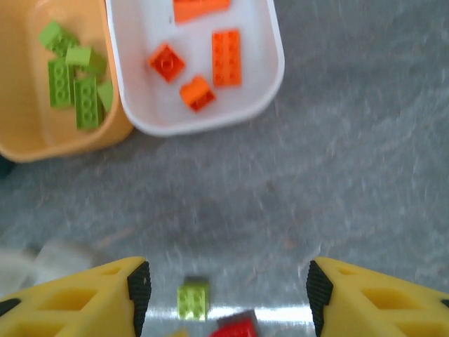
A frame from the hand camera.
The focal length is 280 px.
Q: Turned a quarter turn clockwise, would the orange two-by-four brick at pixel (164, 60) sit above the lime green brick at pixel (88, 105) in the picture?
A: no
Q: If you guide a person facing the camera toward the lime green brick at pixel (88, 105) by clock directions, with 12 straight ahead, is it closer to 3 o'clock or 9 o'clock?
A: 3 o'clock
